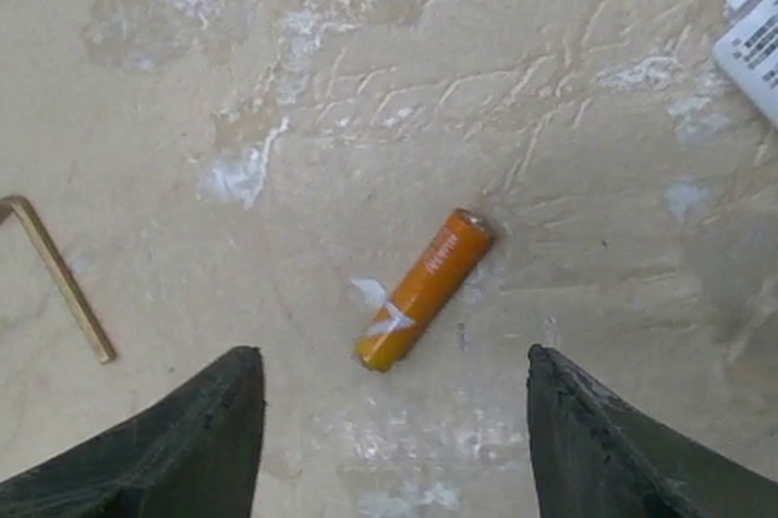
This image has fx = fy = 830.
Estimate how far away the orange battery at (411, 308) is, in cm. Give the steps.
Real size ≈ 4.5 cm
Endpoints: (367, 368), (480, 218)
Size in the image = √((480 − 367)² + (368 − 218)²) = 188 px
Distance from the camera = focal length × real size ÷ size in the image = 830 × 4.5 ÷ 188 = 19.9 cm
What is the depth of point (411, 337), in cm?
19.1
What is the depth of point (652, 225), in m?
0.17
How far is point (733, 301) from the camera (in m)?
0.17
